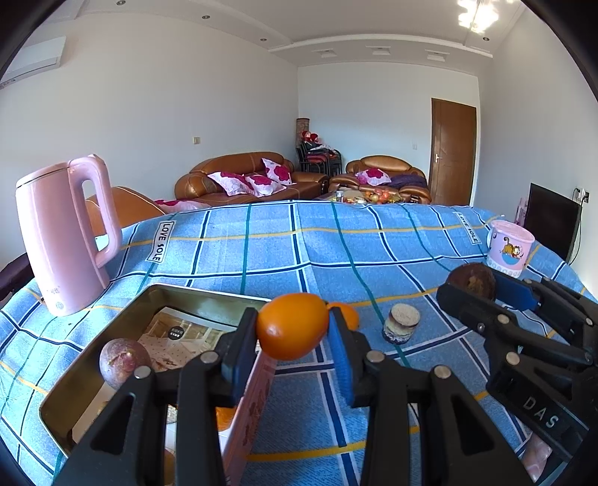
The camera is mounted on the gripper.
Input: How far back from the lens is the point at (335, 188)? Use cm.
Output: 318.7 centimetres
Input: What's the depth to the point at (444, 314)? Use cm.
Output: 22.3 centimetres
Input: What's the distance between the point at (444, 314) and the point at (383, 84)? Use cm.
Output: 448.7 centimetres
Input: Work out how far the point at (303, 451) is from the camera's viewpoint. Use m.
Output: 0.112 metres
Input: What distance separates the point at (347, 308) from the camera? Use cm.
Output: 21.0 centimetres
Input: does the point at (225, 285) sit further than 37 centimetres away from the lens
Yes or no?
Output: No
